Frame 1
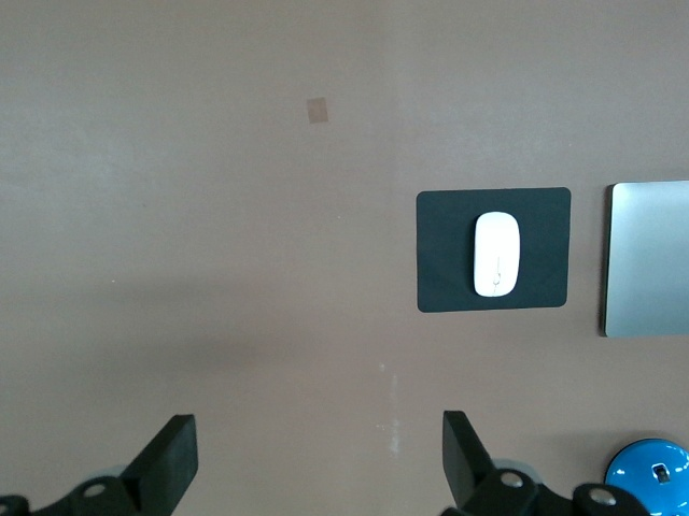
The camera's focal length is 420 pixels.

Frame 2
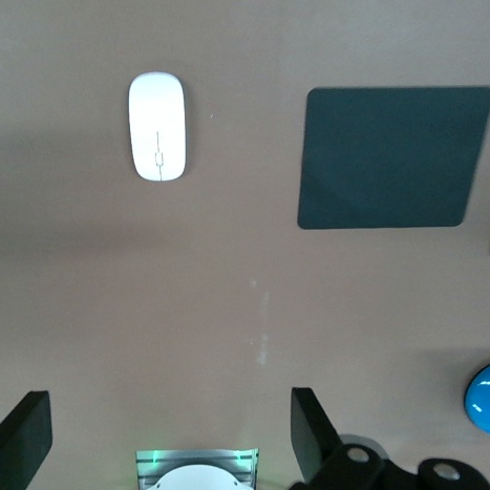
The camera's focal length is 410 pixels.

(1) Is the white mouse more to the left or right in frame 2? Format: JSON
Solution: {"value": "left"}
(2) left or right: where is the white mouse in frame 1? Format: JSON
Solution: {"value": "right"}
